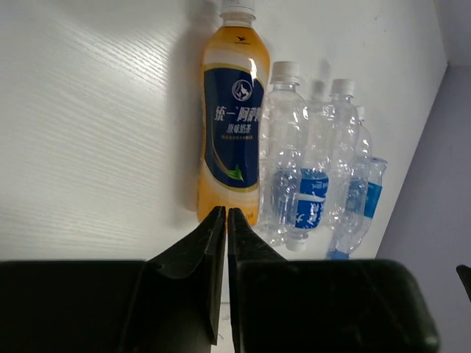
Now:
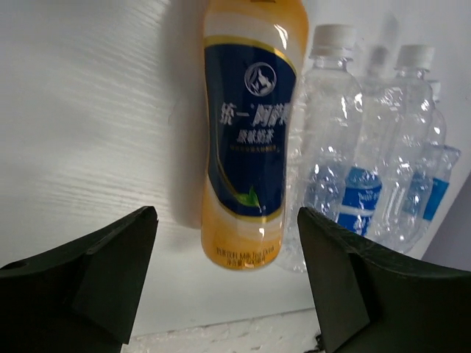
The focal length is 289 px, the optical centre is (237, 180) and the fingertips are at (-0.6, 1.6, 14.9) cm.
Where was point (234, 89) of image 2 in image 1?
[225, 97]
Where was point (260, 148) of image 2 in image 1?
[242, 137]
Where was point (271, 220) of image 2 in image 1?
[252, 191]
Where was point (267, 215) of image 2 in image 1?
[248, 187]
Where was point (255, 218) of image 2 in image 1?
[240, 189]
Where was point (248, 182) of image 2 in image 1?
[234, 162]
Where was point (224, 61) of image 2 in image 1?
[218, 78]
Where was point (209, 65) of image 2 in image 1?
[207, 82]
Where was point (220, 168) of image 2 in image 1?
[214, 152]
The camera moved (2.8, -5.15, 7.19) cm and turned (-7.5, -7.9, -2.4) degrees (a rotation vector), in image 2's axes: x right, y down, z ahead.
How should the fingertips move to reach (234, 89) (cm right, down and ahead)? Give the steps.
In image 1: (225, 97)
Lens distortion: small
With the camera's turn undone = (225, 97) rotated by (7.5, 7.9, 2.4) degrees = (270, 54)
Shift in x = 270 − 234 = 36 px
Pixels from centre = 270 − 237 = 33 px
Depth = (focal length × move right − pixels from centre × move ahead) ÷ shift = (289 × 2.8 − 33 × 7.19) ÷ 36 = (809.2 − 237.27) ÷ 36 = 571.93 ÷ 36 = 15.9 cm
Right of the camera = (x − centre x) × depth ÷ focal length = (234 − 237) × 15.9 ÷ 289 = -0.2 cm
Down from the camera = (y − centre y) × depth ÷ focal length = (89 − 180) × 15.9 ÷ 289 = -5.0 cm
Offset = (right, down, depth) − fingertips = (-0.2, -5.0, 15.9) − (-0.6, 1.6, 14.9) = (0.4, -6.6, 1.0) cm
Would the fingertips close on that exact spot? no
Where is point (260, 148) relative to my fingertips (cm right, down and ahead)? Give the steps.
In image 1: (242, 137)
Lens distortion: small
With the camera's turn undone = (242, 137) rotated by (7.5, 7.9, 2.4) degrees = (286, 98)
Shift in y = 98 − 148 = -50 px
Pixels from centre = 98 − 180 = -82 px
Depth = (focal length × move down − pixels from centre × move ahead) ÷ shift = (289 × (-5.15) − (-82) × 7.19) ÷ (-50) = (-1488.35 − (-589.58)) ÷ (-50) = -898.77 ÷ (-50) = 18.0 cm
Right of the camera = (x − centre x) × depth ÷ focal length = (260 − 237) × 18.0 ÷ 289 = 1.4 cm
Down from the camera = (y − centre y) × depth ÷ focal length = (148 − 180) × 18.0 ÷ 289 = -2.0 cm
Offset = (right, down, depth) − fingertips = (1.4, -2.0, 18.0) − (-0.6, 1.6, 14.9) = (2.0, -3.6, 3.1) cm
Would the fingertips close on that exact spot? no
